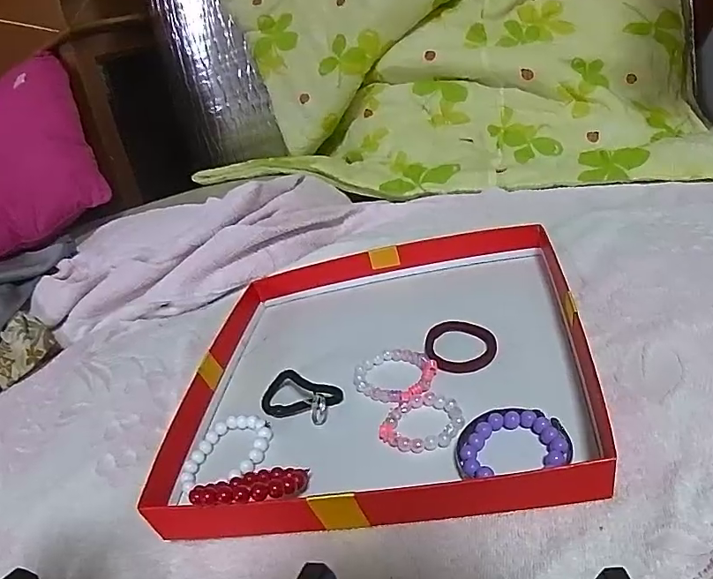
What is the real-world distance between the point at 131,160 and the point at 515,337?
0.928 meters

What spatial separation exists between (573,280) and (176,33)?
100.8 cm

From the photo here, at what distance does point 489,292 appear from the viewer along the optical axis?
16.29 inches

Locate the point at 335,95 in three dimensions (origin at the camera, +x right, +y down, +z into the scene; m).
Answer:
(-0.047, -0.339, 0.906)

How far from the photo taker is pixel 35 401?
0.542m

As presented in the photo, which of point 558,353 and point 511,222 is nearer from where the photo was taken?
point 558,353

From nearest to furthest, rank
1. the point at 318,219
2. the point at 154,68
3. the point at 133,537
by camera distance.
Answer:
the point at 133,537 < the point at 318,219 < the point at 154,68

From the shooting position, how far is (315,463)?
1.010 ft

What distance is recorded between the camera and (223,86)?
3.515 feet

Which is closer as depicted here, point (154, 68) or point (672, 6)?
point (672, 6)

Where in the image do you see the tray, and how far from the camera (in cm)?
(380, 508), 24.7 cm

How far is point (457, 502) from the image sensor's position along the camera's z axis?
23.9cm

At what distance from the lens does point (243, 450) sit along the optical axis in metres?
0.338

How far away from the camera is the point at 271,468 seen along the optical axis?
315 millimetres

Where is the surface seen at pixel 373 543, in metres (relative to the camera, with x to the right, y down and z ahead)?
(0.006, 0.124, 0.247)

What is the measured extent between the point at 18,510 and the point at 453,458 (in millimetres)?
364

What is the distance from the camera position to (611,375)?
305 mm

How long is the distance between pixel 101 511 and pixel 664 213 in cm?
59.2
